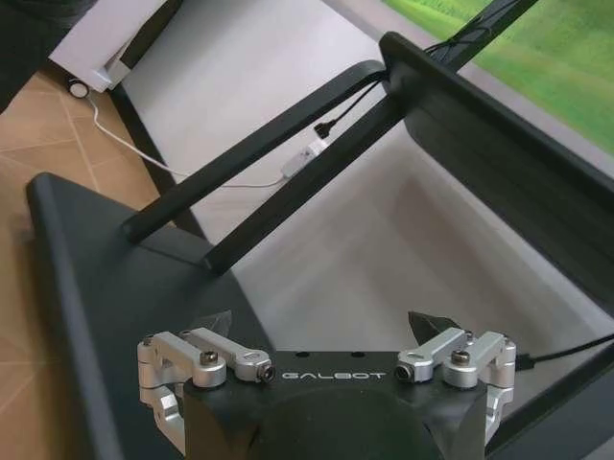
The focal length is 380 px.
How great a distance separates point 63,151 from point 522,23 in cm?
99.9

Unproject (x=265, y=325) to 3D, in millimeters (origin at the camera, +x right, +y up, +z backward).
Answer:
(-80, -200, -815)

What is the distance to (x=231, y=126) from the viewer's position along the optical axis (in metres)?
1.025

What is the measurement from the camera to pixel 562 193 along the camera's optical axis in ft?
1.339

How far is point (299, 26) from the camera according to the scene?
103.1cm

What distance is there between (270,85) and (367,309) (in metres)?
0.648

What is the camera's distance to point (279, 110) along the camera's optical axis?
972mm

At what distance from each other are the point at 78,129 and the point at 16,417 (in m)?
0.753

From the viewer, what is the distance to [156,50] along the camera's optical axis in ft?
4.187

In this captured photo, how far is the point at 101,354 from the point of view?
0.404 m

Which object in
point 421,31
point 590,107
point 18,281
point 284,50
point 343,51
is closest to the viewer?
point 18,281

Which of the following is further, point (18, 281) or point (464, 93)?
point (18, 281)

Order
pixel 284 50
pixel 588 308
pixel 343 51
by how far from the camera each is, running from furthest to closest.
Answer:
pixel 284 50, pixel 343 51, pixel 588 308

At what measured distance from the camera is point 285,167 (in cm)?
86.6

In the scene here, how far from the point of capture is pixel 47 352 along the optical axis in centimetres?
45.3

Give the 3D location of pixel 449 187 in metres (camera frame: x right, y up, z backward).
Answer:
(0.288, 0.090, -0.735)

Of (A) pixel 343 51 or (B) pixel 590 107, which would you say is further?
(A) pixel 343 51

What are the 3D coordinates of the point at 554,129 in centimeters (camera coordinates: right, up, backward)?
(46.4, 19.0, -68.5)

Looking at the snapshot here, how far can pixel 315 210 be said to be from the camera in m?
0.846

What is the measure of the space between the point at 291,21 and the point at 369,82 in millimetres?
581

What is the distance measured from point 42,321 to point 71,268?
0.089 meters

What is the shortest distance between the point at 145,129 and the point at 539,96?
1.053 m

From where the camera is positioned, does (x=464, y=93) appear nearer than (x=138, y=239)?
Yes
